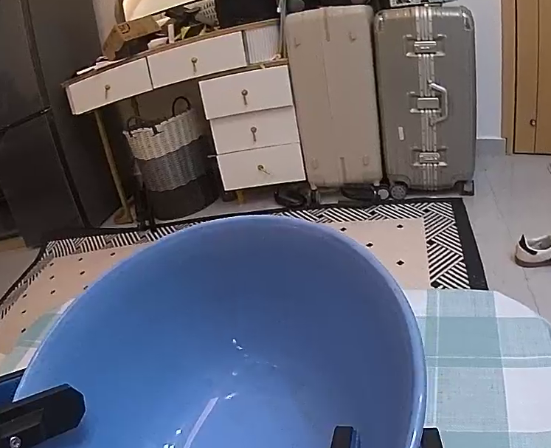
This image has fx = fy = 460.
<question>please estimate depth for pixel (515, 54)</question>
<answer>about 2.09m</answer>
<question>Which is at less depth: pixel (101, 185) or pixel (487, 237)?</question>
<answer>pixel (487, 237)</answer>
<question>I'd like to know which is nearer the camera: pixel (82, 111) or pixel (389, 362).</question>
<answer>pixel (389, 362)</answer>
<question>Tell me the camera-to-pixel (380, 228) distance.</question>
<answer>about 1.75m</answer>
